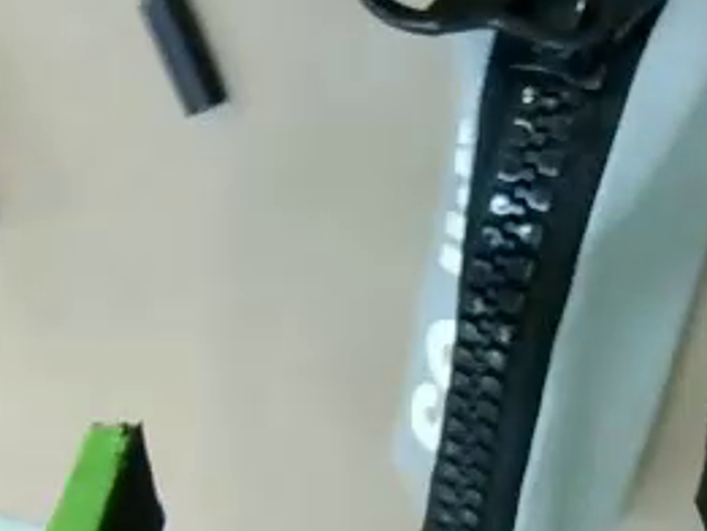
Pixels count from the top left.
Query: How far off is the grey pencil case located at [586, 253] from pixel [348, 104] in centimetres? No need to be exact.
Result: 14
Query: How far off is pixel [418, 177] from pixel [28, 172] in centimetres? No need to be exact.
Result: 17
Query: How far off is pixel [326, 36] from pixel [356, 432] in centimetres? No need to be exact.
Result: 15
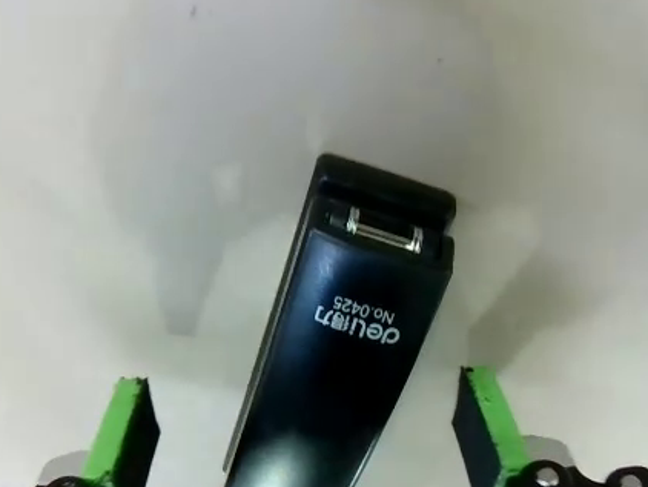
Query: How far off is pixel [610, 327] from the stapler located at [333, 375] in centimetres? No need to be exact.
Result: 8
Query: How far off is pixel [642, 183] from pixel [289, 51] in centimetres? No need to be exact.
Result: 9
Query: How far off is pixel [114, 271] from pixel [558, 217] in centimetres? No need to be exact.
Result: 12
